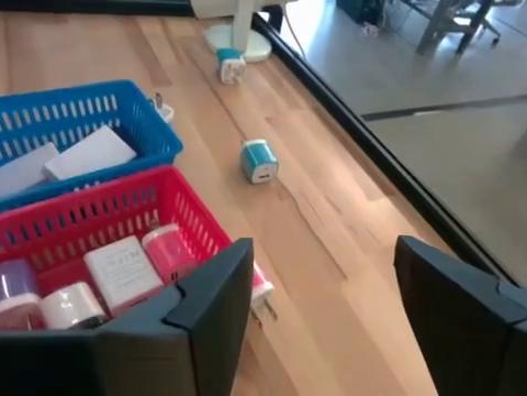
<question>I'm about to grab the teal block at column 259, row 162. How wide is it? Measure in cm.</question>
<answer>3.8 cm.</answer>
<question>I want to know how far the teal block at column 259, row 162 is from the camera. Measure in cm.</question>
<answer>34.9 cm.</answer>
